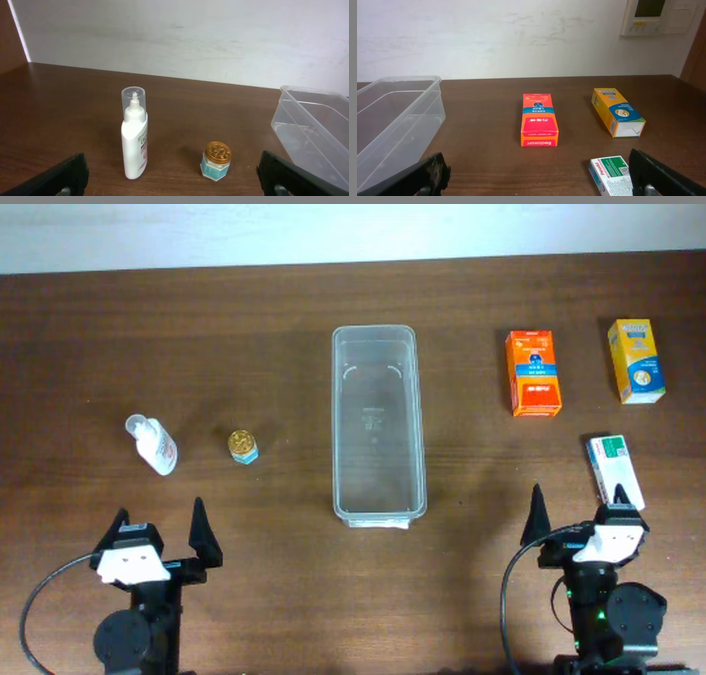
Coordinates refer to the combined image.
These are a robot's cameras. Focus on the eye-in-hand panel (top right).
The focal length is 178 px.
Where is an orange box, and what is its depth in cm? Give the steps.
Pixel: (539, 119)
Edges: (522, 119), (555, 119)
Size in the image = 555 - 522 = 33 px
True size: about 6.5 cm
Distance from the camera = focal length * true size / size in the image = 178 * 6.5 / 33 = 35.1 cm
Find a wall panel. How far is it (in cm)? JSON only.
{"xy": [652, 15], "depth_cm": 54.4}
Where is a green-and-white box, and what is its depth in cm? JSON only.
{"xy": [611, 174], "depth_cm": 25.4}
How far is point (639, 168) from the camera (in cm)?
7.9
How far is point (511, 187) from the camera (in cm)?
26.5
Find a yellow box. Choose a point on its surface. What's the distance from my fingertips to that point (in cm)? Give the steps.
Where the fingertips would meet: at (529, 162), depth: about 9.5 cm
Yellow box: at (617, 112), depth: about 36.2 cm
Forward = object depth - fingertip depth = 36.2 - 9.5 = 26.7 cm
Right of the fingertips: about 18.1 cm
Down from the fingertips: about -0.4 cm
Straight-line distance = sqrt(forward^2 + right^2 + down^2) = sqrt(26.7^2 + 18.1^2 + (-0.4)^2) = 32.3 cm
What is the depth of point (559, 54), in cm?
59.8
